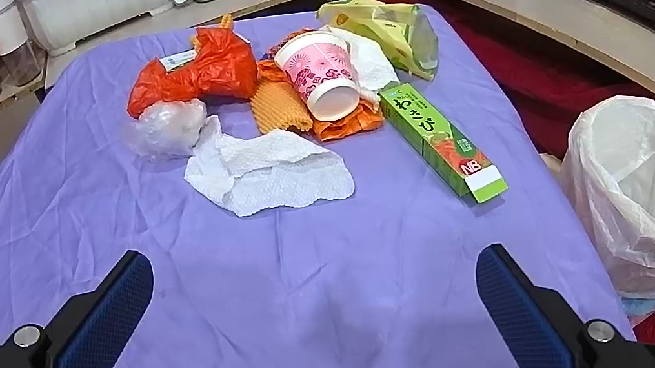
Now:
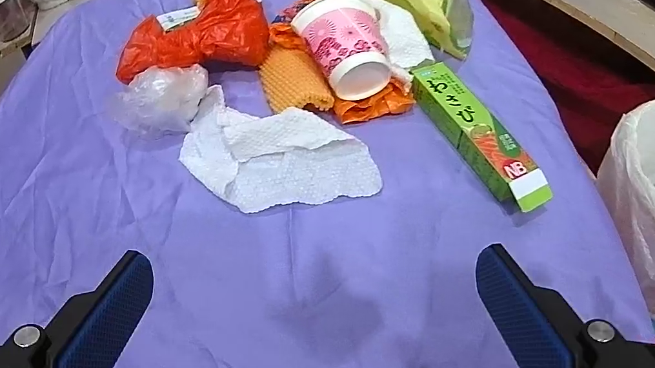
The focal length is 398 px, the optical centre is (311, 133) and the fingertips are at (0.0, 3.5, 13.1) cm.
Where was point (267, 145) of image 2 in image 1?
[257, 161]
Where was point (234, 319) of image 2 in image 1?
[233, 303]
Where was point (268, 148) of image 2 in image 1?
[258, 164]
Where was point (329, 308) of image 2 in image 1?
[312, 291]
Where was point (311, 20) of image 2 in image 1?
[290, 55]
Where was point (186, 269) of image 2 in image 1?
[193, 265]
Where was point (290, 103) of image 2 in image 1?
[275, 126]
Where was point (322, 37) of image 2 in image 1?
[299, 69]
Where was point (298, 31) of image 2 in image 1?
[280, 66]
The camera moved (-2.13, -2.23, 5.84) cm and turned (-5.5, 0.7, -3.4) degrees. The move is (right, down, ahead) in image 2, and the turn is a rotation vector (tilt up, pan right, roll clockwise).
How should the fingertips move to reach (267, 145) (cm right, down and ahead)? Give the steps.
Same point in image 1: (257, 161)
Lens distortion: small
Corrected for the turn = (257, 161) rotated by (5.5, -0.7, 3.4) degrees = (252, 119)
Shift in y = 119 - 145 = -26 px
Pixels from centre = 119 - 133 = -14 px
Depth = (focal length * move down - pixels from centre * move ahead) / shift = (398 * (-2.23) - (-14) * 5.84) / (-26) = (-887.54 - (-81.76)) / (-26) = -805.78 / (-26) = 31.0 cm
Right of the camera = (x - centre x) * depth / focal length = (267 - 311) * 31.0 / 398 = -3.4 cm
Down from the camera = (y - centre y) * depth / focal length = (145 - 133) * 31.0 / 398 = 0.9 cm
Offset = (right, down, depth) - fingertips = (-3.4, 0.9, 31.0) - (0.0, 3.5, 13.1) = (-3.4, -2.6, 17.9) cm
Is that point where the fingertips would close? no
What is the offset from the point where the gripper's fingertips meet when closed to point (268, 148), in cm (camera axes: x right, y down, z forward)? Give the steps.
Same point in image 1: (258, 164)
Lens distortion: small
Corrected for the turn = (258, 164) rotated by (5.5, -0.7, 3.4) degrees = (253, 122)
Shift in y = 122 - 148 = -26 px
Pixels from centre = 122 - 133 = -11 px
Depth = (focal length * move down - pixels from centre * move ahead) / shift = (398 * (-2.23) - (-11) * 5.84) / (-26) = (-887.54 - (-64.24)) / (-26) = -823.3 / (-26) = 31.7 cm
Right of the camera = (x - centre x) * depth / focal length = (268 - 311) * 31.7 / 398 = -3.4 cm
Down from the camera = (y - centre y) * depth / focal length = (148 - 133) * 31.7 / 398 = 1.2 cm
Offset = (right, down, depth) - fingertips = (-3.4, 1.2, 31.7) - (0.0, 3.5, 13.1) = (-3.4, -2.3, 18.6) cm
Is that point where the fingertips would close? no
